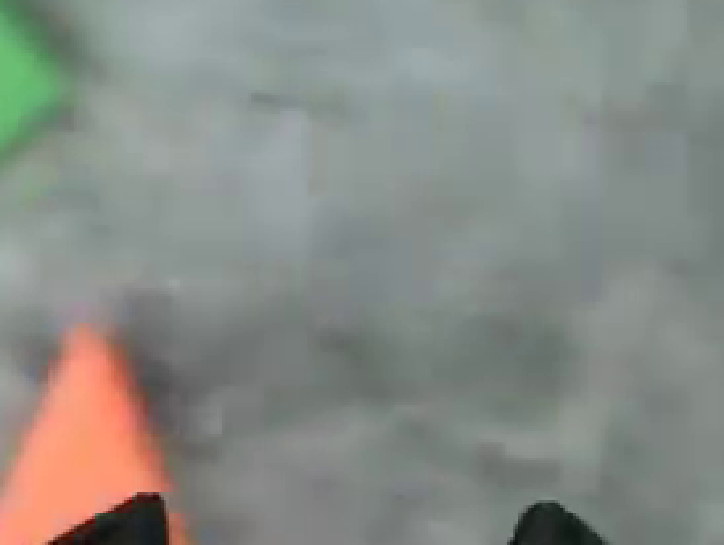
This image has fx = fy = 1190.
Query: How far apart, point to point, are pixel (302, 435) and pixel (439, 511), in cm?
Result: approx 2.0 cm
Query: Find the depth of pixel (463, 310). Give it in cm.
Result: 14.1 cm, roughly.
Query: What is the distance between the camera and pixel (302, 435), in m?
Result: Roughly 0.142 m.
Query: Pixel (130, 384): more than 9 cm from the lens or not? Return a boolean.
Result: True
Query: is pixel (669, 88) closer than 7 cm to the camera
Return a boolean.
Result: False
